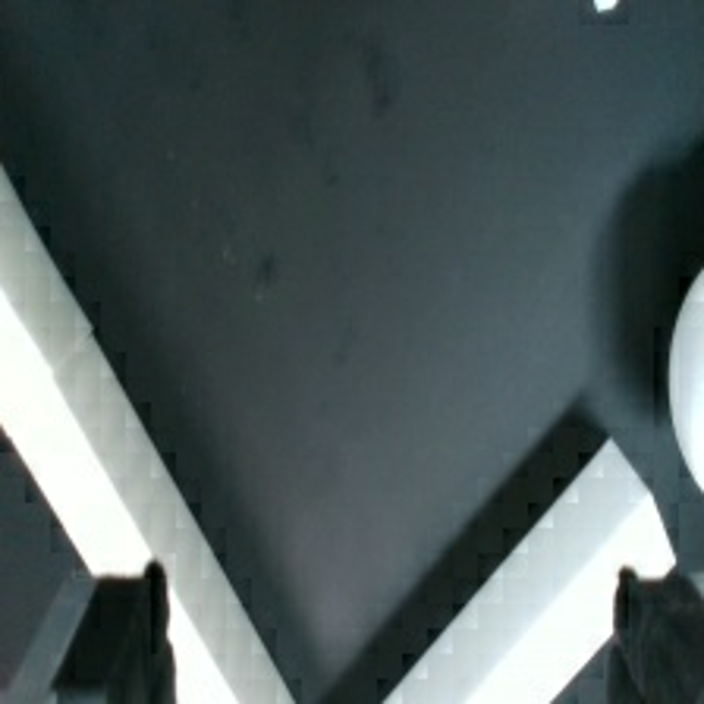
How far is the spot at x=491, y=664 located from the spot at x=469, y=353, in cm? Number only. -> 7.0
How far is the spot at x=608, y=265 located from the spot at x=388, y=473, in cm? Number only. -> 10.0
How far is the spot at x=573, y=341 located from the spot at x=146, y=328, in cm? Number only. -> 17.1
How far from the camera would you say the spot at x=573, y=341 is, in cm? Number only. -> 20.3
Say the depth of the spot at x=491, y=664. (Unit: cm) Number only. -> 19.6
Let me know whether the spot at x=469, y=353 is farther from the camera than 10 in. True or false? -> false
